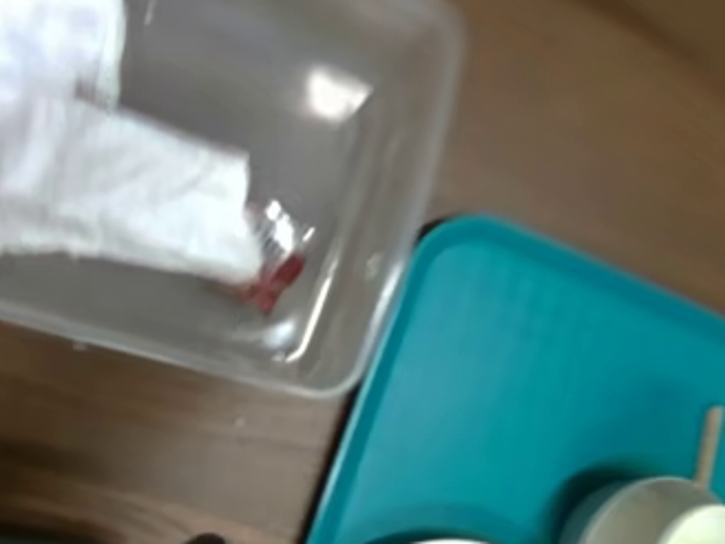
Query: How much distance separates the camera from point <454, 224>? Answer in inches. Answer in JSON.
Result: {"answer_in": 16.8}
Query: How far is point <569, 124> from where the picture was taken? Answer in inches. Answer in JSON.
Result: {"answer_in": 18.2}
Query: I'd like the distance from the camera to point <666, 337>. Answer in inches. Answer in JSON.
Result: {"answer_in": 18.3}
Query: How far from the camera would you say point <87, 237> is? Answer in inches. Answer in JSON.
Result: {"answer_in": 13.6}
